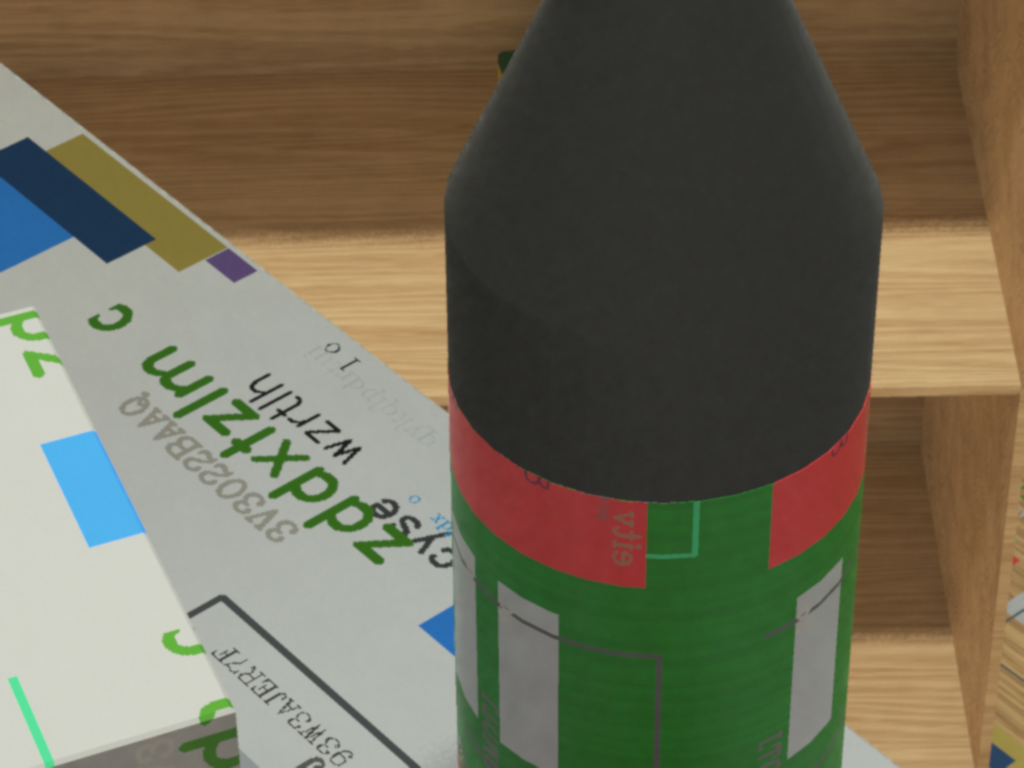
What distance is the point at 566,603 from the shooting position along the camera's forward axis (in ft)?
2.045

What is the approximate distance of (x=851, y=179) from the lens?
1.942ft

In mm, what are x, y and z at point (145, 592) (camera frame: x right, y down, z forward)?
(-71, 41, 685)

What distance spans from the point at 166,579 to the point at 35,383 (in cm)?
6.7

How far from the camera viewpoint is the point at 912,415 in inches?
83.51

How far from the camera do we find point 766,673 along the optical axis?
636 millimetres

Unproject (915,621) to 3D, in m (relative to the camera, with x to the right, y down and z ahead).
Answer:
(0.232, 0.137, 2.020)

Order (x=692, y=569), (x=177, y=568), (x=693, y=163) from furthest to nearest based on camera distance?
1. (x=177, y=568)
2. (x=692, y=569)
3. (x=693, y=163)

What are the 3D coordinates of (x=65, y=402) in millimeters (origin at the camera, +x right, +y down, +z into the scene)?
(-93, 4, 729)

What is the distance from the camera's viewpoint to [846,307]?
59.4 cm

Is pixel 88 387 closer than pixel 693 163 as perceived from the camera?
No

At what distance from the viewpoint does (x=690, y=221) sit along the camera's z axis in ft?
1.880

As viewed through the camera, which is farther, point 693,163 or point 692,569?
point 692,569

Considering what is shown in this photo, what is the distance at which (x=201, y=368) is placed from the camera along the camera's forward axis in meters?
0.863

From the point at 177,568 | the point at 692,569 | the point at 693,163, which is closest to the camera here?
the point at 693,163

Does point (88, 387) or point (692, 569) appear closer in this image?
point (692, 569)

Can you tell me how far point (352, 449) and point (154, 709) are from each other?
0.613 ft

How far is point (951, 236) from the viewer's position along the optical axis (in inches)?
72.13

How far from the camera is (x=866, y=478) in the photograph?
6.936 ft

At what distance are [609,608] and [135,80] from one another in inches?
53.49

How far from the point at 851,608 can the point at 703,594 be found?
0.165 ft

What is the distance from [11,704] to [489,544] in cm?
10.1

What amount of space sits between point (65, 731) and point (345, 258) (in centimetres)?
117.2
